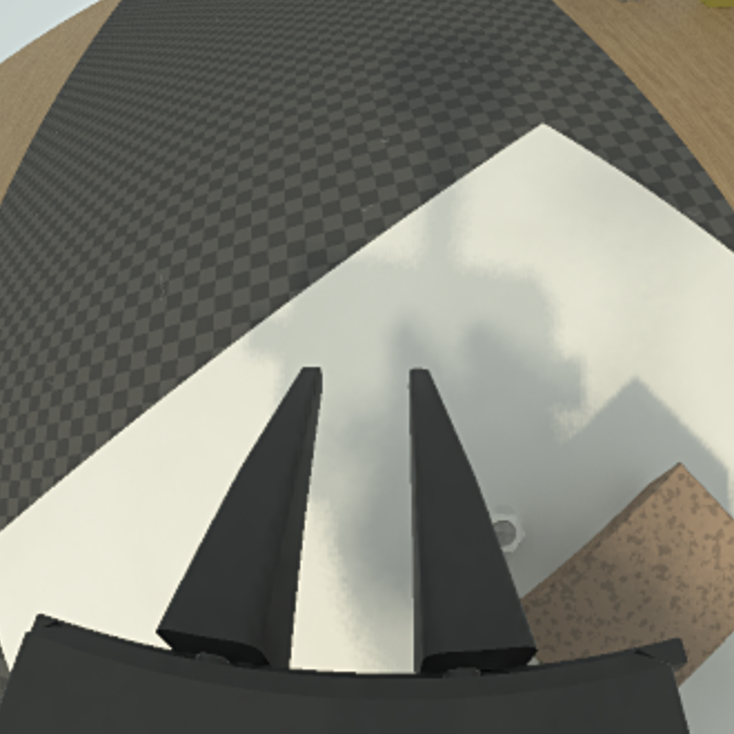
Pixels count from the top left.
what's the side-to-side gap from the fingers to the nut at x=514, y=523
(Unit: millimetres)
right 47 millimeters
what's the side-to-side gap from the fingers to the box at x=652, y=579
(Unit: millimetres)
right 76 millimeters
what's the side-to-side gap from the fingers to the point at x=348, y=308
(Unit: millimetres)
left 12 millimeters
